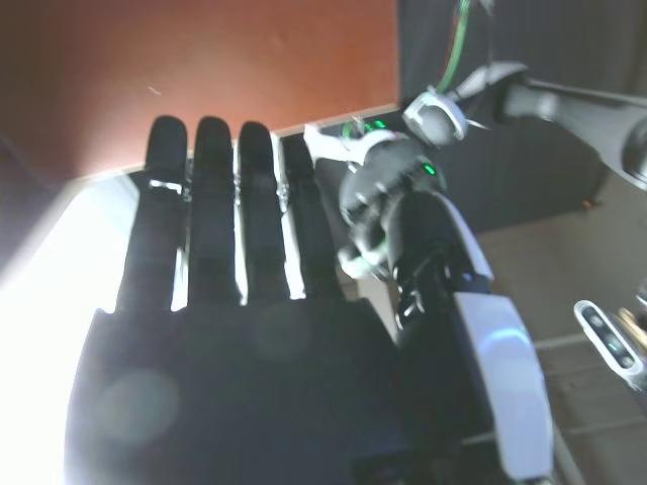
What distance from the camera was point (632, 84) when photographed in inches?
34.35

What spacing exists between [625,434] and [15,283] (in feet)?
9.465

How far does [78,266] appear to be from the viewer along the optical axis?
0.445 m

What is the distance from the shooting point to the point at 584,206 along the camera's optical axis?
1.165m

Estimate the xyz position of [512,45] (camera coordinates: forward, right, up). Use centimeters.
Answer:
(73.5, 44.4, 51.2)

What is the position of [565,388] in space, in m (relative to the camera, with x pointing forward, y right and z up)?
(2.068, 1.601, -0.852)

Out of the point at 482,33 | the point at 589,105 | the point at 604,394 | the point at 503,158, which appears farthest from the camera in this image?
the point at 604,394

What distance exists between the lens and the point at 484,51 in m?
0.714

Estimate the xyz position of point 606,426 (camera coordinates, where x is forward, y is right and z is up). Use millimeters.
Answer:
(1920, 1775, -1052)

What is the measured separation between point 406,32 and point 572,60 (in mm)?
467

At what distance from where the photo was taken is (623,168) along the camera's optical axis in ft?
1.292

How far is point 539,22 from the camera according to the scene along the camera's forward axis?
28.01 inches

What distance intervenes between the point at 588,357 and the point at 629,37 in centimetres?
205.5

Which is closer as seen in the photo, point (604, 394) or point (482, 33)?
point (482, 33)

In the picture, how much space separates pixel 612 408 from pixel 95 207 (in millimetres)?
2858

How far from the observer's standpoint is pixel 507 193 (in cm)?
103.9

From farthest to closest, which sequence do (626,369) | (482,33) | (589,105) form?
(482,33), (589,105), (626,369)

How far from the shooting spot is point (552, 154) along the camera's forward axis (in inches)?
38.09

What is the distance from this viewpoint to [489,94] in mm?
488

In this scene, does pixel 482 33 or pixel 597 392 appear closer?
pixel 482 33

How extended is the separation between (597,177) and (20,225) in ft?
4.829

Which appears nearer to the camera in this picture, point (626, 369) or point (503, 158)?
point (626, 369)

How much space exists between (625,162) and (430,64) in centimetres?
52.3
